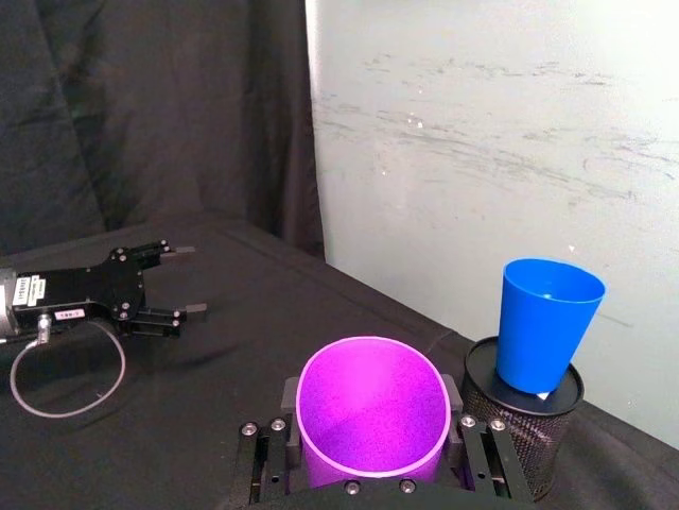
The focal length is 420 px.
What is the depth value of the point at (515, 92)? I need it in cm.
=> Somewhere near 64.1 centimetres.
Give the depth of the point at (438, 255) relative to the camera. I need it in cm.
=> It's roughly 85.2 centimetres from the lens.
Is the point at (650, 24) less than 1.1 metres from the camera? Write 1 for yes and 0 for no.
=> 1
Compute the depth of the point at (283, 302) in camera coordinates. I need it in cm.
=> Its depth is about 57.0 centimetres.
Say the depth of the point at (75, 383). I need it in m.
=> The point at (75, 383) sits about 0.422 metres away.
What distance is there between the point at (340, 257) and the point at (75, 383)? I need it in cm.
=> Close to 75.2 centimetres.
